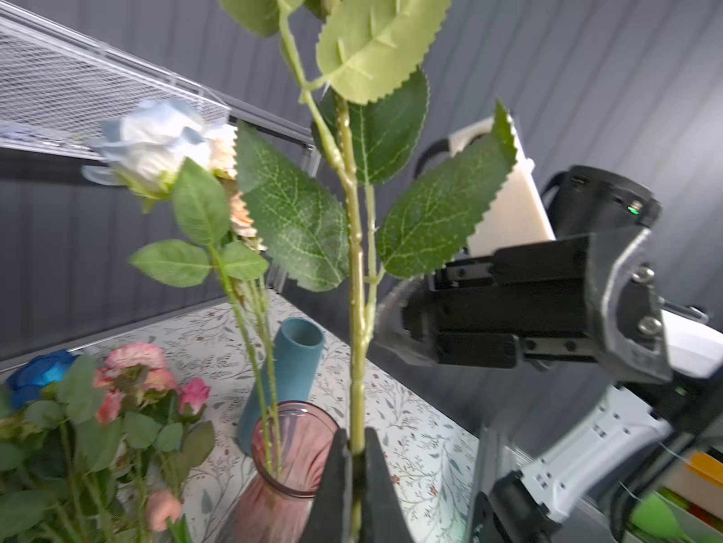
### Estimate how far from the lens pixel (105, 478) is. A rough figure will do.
Somewhere near 34 centimetres.

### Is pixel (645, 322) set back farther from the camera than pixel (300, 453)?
no

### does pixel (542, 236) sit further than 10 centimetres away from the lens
yes

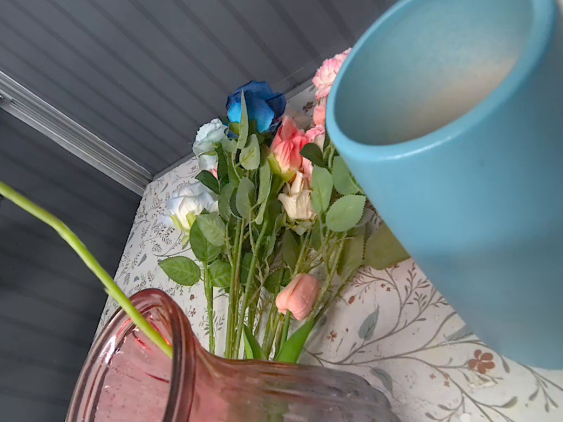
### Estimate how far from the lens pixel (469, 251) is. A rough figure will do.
Somewhere near 15 centimetres.

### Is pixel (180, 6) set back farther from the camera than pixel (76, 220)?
no

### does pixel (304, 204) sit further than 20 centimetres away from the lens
yes

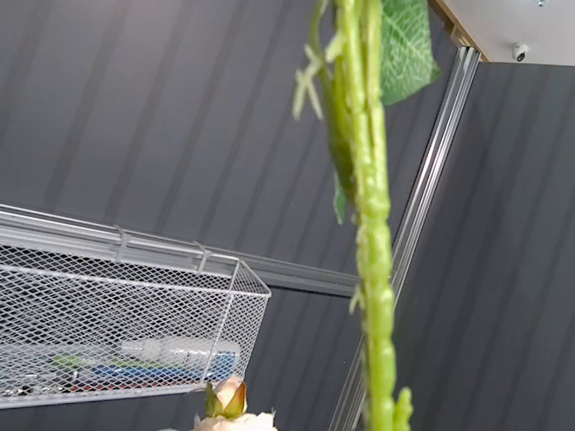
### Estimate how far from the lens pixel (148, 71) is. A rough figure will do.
Somewhere near 50 centimetres.

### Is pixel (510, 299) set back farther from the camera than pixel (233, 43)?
yes

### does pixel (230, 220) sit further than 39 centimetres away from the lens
yes

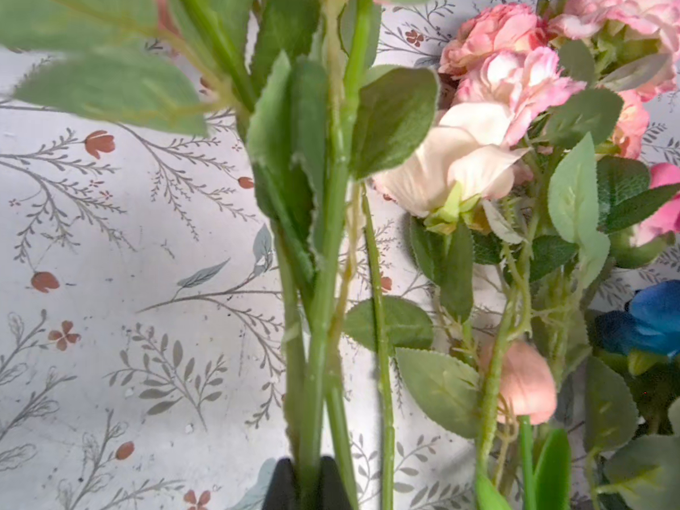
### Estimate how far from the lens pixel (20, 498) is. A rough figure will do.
Somewhere near 14 centimetres.

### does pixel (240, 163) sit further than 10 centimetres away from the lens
yes

